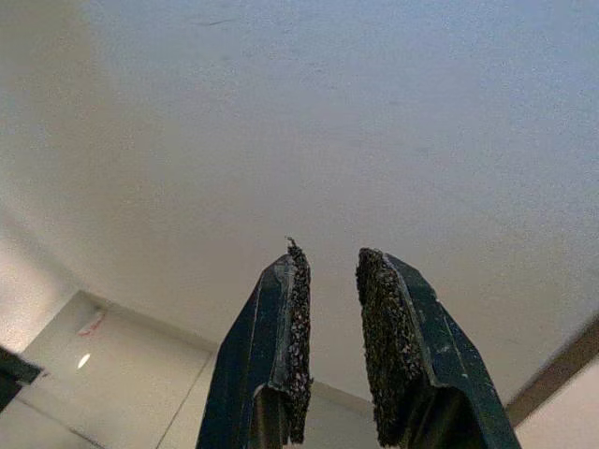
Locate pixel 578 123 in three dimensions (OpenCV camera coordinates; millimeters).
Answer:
(145, -48, 192)

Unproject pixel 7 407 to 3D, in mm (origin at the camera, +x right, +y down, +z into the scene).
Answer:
(-679, 448, 874)

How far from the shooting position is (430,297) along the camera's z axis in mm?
82

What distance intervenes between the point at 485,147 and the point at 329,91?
0.326 ft

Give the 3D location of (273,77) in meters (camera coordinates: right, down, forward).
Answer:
(-0.016, -0.091, 0.244)

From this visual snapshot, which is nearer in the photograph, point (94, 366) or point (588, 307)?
point (588, 307)

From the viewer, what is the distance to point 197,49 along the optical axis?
0.828 ft

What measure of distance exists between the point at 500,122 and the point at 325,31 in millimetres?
111

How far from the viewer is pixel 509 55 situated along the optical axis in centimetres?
18.5

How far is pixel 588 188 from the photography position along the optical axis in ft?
0.698

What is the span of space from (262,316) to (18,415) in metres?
1.094

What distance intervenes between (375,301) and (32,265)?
906 mm

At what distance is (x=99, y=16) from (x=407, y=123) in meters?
0.228

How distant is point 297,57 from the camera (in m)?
0.229

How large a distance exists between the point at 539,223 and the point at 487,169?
5.2 cm

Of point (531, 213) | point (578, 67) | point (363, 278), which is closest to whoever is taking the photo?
point (363, 278)

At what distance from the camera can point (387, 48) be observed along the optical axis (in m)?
0.205

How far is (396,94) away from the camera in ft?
0.722

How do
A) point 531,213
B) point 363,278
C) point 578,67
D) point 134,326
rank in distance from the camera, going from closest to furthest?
point 363,278 → point 578,67 → point 531,213 → point 134,326

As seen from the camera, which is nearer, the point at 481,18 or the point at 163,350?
the point at 481,18

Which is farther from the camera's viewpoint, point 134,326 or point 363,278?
point 134,326

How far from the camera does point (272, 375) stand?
0.067 meters

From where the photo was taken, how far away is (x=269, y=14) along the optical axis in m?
0.219
